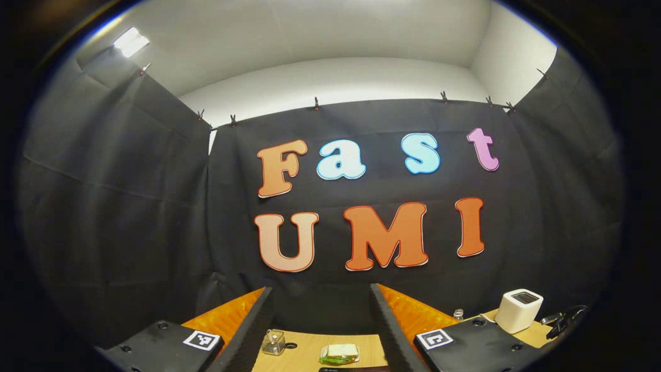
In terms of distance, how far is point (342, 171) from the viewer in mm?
873

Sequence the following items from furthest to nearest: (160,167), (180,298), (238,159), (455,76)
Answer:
1. (455,76)
2. (238,159)
3. (160,167)
4. (180,298)

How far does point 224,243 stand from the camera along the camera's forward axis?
2.733ft

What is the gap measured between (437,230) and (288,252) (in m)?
0.632

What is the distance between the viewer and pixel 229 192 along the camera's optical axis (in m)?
0.924

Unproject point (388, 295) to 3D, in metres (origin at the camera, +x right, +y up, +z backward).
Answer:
(0.044, -0.089, -0.120)

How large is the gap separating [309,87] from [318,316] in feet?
7.589

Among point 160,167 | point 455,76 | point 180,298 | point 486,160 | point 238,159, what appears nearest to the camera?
point 180,298

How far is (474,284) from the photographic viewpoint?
596 mm

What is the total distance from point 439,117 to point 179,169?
4.438 feet

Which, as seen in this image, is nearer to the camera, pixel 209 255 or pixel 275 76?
pixel 209 255

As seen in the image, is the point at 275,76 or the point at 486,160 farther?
the point at 275,76

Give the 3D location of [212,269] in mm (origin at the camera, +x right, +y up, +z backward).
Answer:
(-565, -456, -765)

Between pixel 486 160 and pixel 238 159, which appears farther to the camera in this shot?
pixel 238 159

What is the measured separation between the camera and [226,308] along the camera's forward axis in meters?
0.092

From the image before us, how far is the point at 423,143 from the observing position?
856mm

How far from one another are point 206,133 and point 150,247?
877 mm

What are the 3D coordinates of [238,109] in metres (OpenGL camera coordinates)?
(-1.086, 1.069, -2.058)

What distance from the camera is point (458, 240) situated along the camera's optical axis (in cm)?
67.8

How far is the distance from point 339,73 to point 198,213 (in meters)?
2.219

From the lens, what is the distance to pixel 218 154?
1.026 m

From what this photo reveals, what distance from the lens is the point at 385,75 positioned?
76.56 inches

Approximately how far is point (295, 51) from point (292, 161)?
2.177 meters
